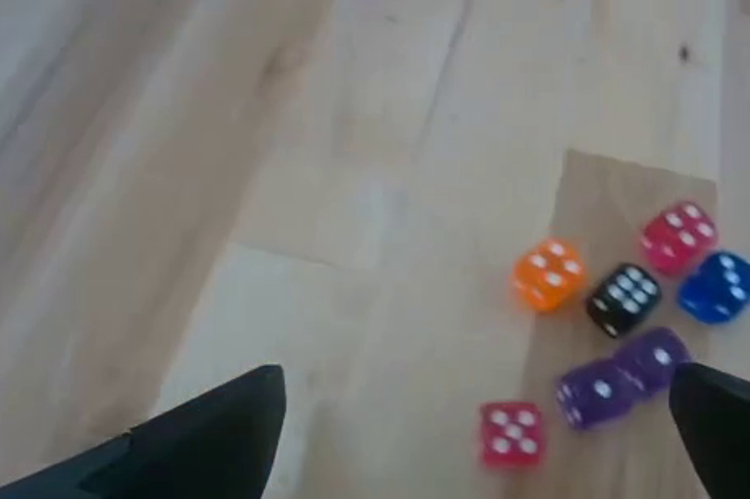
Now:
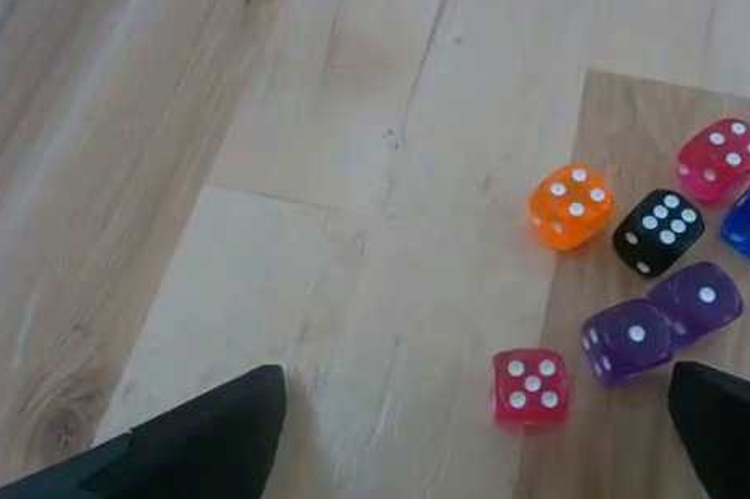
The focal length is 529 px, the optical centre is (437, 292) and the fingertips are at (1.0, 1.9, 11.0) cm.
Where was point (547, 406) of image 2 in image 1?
[526, 451]
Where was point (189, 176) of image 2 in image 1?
[214, 231]
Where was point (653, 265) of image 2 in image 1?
[618, 328]
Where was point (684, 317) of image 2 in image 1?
[642, 375]
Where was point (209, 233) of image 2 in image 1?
[230, 286]
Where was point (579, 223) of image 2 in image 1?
[556, 290]
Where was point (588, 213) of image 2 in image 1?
[563, 282]
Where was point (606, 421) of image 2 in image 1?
[576, 466]
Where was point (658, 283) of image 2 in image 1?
[622, 345]
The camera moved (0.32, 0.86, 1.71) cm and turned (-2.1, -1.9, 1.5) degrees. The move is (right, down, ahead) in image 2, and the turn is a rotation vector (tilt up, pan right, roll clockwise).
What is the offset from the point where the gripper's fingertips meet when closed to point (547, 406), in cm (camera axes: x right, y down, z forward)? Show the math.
Same point in image 1: (526, 451)
Lens distortion: small
With the camera's turn undone = (526, 451) rotated by (2.1, 1.9, -1.5) degrees = (547, 428)
Disparity in y = 428 − 406 = 22 px
Pixels from centre = 428 − 292 = 136 px
Depth = (focal length × move down − pixels from centre × move ahead) / disparity = (529 × 0.86 − 136 × 1.71) / 22 = (454.94 − 232.56) / 22 = 222.38 / 22 = 10.1 cm
Right of the camera = (x − centre x) × depth / focal length = (547 − 437) × 10.1 / 529 = 2.1 cm
Down from the camera = (y − centre y) × depth / focal length = (406 − 292) × 10.1 / 529 = 2.2 cm
From the fingertips = (right, down, depth) − fingertips = (2.1, 2.2, 10.1) − (1.0, 1.9, 11.0) = (1.1, 0.3, -0.9) cm
Would closing now pinch that exact spot? yes
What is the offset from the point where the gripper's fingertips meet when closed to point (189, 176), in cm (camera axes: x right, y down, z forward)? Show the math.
Same point in image 1: (214, 231)
Lens distortion: small
With the camera's turn undone = (214, 231) rotated by (2.1, 1.9, -1.5) degrees = (232, 218)
Disparity in x = 232 − 189 = 43 px
Pixels from centre = 232 − 437 = -205 px
Depth = (focal length × move right − pixels from centre × move ahead) / disparity = (529 × 0.32 − (-205) × 1.71) / 43 = (169.28 − (-350.55)) / 43 = 519.83 / 43 = 12.1 cm
Right of the camera = (x − centre x) × depth / focal length = (189 − 437) × 12.1 / 529 = -5.7 cm
Down from the camera = (y − centre y) × depth / focal length = (176 − 292) × 12.1 / 529 = -2.7 cm
From the fingertips = (right, down, depth) − fingertips = (-5.7, -2.7, 12.1) − (1.0, 1.9, 11.0) = (-6.7, -4.6, 1.1) cm
Would closing now pinch that exact spot? no
